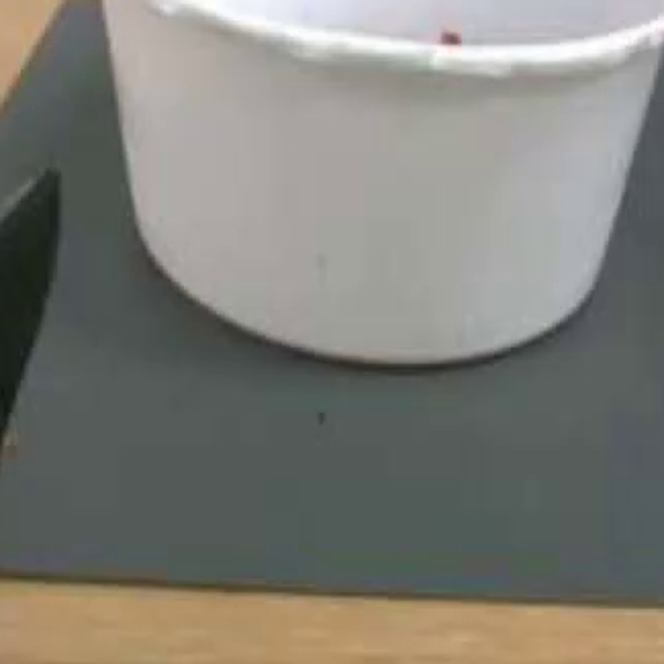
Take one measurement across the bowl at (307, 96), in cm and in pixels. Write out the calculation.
Actual size ≈ 18.2 cm
Opposite edges: (112, 61), (632, 155)
Size in pixels = √((632 - 112)² + (155 - 61)²) = 528 px
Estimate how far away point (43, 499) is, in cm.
29.2
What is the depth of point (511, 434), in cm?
33.6
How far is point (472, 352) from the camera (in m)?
0.358
